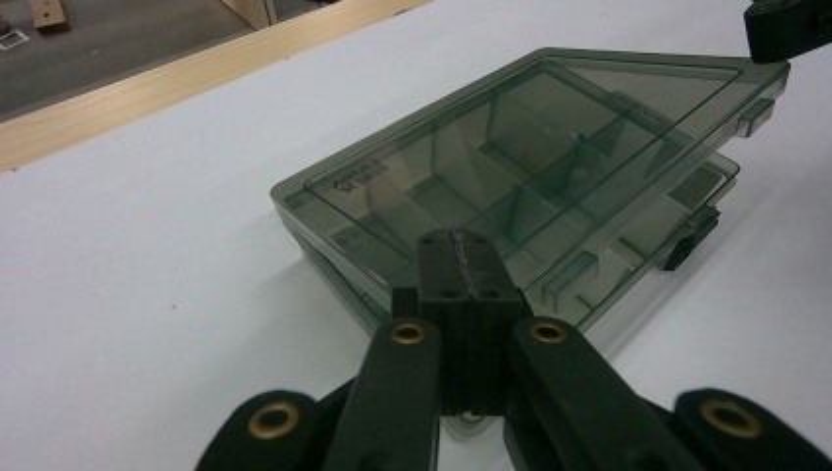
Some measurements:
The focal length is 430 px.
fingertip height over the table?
10.1 cm.
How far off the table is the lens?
19.7 cm.
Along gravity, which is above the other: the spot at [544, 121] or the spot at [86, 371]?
The spot at [544, 121].
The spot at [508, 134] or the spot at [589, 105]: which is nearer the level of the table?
The spot at [508, 134].
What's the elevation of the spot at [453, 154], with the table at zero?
2.0 cm.
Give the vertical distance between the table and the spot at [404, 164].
2.7 cm.
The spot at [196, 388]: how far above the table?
0.0 cm.
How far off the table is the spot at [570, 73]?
4.9 cm.
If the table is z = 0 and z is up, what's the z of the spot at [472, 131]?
2.6 cm.
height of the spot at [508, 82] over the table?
4.3 cm.
